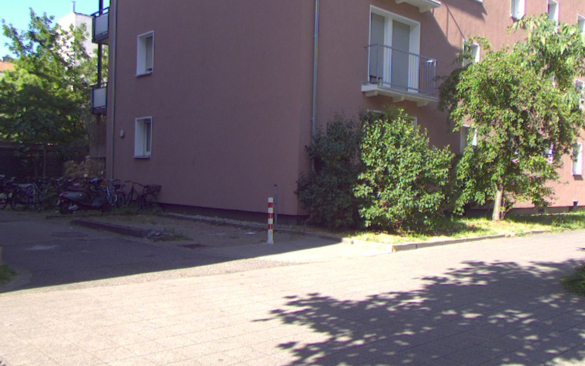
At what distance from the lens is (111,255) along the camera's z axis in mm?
9567

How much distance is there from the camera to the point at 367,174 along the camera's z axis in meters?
12.8

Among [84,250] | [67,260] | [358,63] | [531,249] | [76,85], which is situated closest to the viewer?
[67,260]

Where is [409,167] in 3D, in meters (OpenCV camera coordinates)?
(2.54, -0.32, 12.82)

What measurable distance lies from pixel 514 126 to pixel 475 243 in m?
4.82

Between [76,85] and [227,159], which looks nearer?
[227,159]

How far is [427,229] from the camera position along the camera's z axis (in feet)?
46.5

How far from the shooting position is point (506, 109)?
15789mm

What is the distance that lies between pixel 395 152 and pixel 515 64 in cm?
484

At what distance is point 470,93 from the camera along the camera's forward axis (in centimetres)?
1620

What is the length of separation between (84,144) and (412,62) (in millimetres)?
15090

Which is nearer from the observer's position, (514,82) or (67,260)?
(67,260)

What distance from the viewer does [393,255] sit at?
1069cm

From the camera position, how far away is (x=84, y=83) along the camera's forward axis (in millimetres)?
27005

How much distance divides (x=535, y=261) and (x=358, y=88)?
22.8ft

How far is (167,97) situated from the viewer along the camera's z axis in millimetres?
18533

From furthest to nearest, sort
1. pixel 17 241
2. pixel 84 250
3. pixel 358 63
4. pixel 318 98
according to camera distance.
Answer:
pixel 358 63 → pixel 318 98 → pixel 17 241 → pixel 84 250

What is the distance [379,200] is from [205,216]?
5.56 m

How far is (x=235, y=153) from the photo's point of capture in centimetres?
1604

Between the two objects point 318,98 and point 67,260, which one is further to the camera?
point 318,98

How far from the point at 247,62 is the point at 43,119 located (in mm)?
11497

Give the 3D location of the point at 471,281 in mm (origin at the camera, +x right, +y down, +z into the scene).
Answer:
(2541, 1346, 8423)

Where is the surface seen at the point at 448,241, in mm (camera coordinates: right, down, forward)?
(3412, 1240, 12914)
